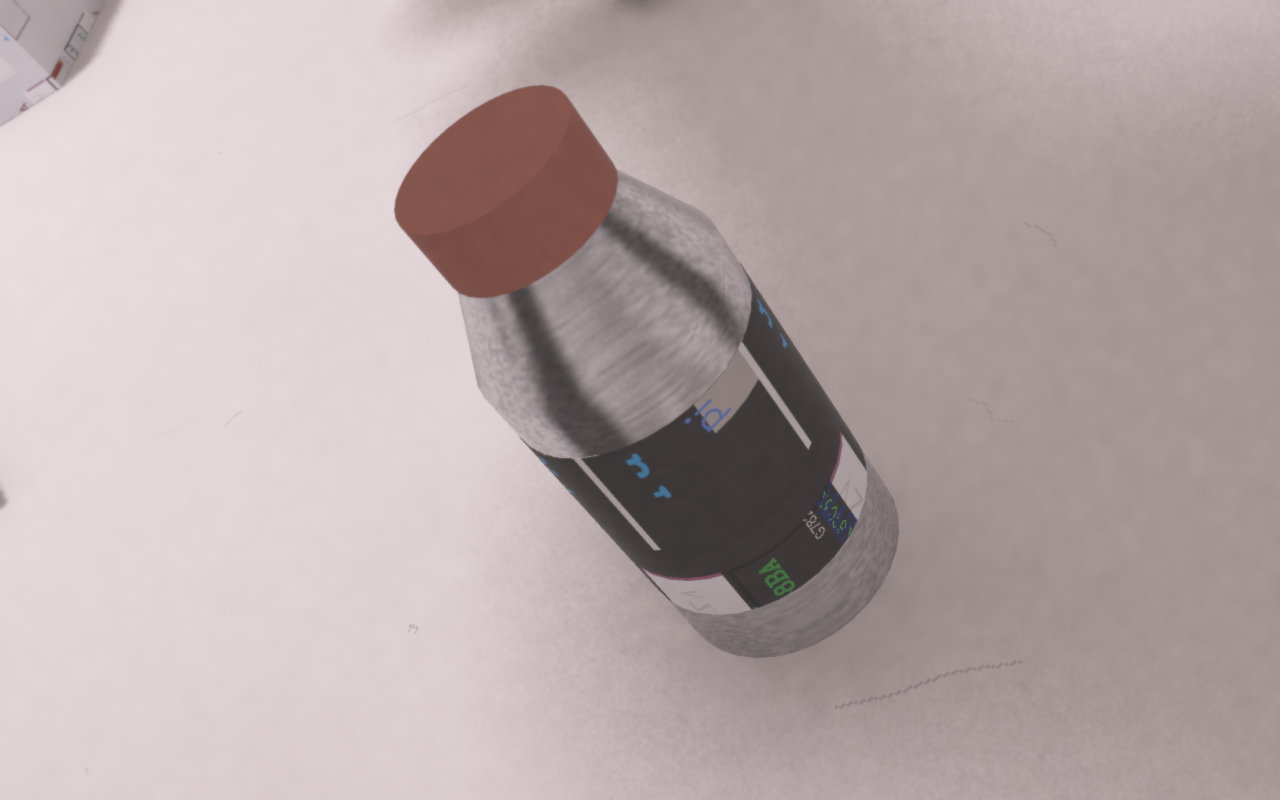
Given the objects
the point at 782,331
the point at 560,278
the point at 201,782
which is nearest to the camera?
the point at 560,278

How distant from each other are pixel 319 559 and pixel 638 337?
0.164 meters

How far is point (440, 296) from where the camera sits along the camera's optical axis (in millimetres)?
378

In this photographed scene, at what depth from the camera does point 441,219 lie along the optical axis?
0.184 metres

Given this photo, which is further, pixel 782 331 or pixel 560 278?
pixel 782 331

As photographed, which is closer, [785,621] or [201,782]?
[785,621]

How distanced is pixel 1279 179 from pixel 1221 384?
0.049m

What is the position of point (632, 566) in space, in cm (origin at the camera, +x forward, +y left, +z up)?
(27.0, 0.2, -3.4)

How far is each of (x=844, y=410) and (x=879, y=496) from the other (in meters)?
0.035

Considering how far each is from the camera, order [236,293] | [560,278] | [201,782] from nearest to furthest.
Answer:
[560,278], [201,782], [236,293]

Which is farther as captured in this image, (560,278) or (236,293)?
(236,293)

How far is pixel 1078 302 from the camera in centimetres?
25.5

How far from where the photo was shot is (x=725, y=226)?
1.081 feet

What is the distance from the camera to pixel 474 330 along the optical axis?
19.9cm

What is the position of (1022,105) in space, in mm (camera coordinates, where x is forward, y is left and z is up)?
(301, -86, 66)

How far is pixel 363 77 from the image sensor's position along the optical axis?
51.4 cm

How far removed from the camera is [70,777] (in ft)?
1.055

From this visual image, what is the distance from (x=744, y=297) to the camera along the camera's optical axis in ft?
0.668

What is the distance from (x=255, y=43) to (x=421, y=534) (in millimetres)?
374

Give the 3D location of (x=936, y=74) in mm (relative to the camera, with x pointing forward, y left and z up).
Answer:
(325, -72, 79)

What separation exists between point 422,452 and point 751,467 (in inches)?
5.69

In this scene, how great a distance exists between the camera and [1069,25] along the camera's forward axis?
1.020 ft

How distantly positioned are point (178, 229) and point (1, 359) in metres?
0.087
